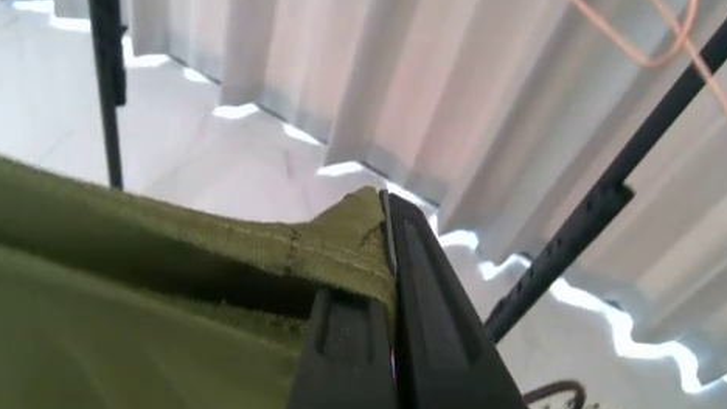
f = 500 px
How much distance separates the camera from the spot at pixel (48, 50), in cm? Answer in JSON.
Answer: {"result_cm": 161}
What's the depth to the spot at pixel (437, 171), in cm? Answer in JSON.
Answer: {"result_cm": 150}
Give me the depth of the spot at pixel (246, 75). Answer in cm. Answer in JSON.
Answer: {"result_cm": 159}
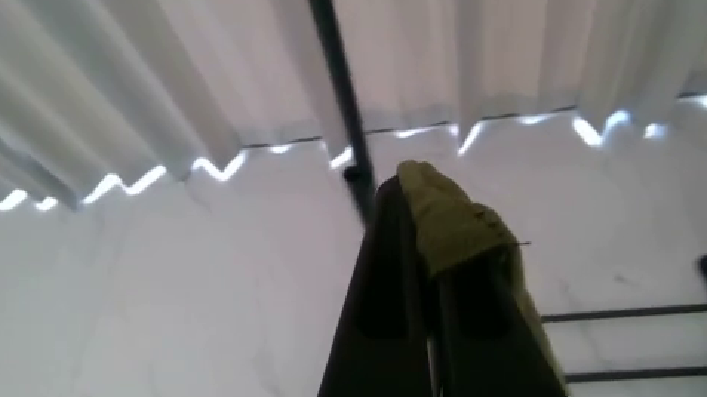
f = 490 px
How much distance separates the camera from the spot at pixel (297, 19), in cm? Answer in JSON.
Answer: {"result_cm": 121}
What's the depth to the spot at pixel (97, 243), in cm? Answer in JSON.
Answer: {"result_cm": 157}
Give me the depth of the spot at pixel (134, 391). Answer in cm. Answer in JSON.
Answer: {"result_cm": 126}
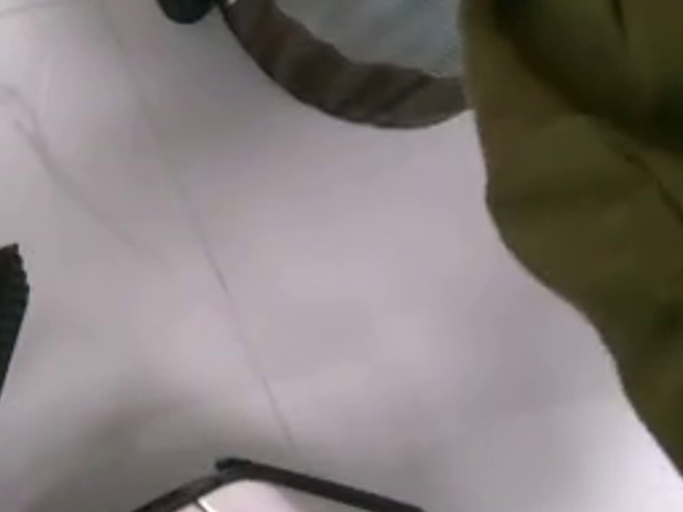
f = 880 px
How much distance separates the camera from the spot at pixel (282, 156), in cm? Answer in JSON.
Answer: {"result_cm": 72}
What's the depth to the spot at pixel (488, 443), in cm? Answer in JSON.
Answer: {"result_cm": 76}
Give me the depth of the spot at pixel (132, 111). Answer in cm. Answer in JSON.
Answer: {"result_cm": 68}
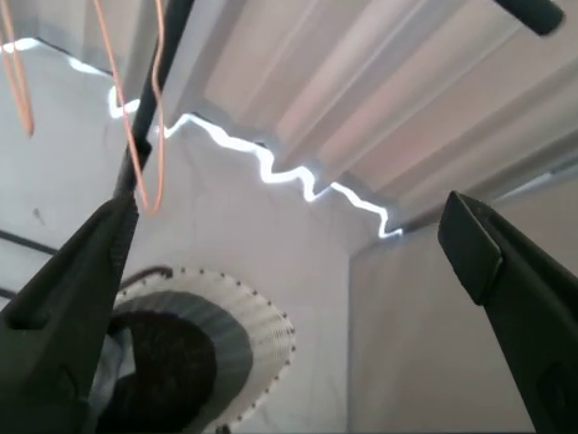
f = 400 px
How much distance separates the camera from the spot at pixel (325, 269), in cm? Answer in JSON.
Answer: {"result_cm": 152}
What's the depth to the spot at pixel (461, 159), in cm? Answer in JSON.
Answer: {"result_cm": 144}
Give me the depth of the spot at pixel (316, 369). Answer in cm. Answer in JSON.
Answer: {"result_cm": 133}
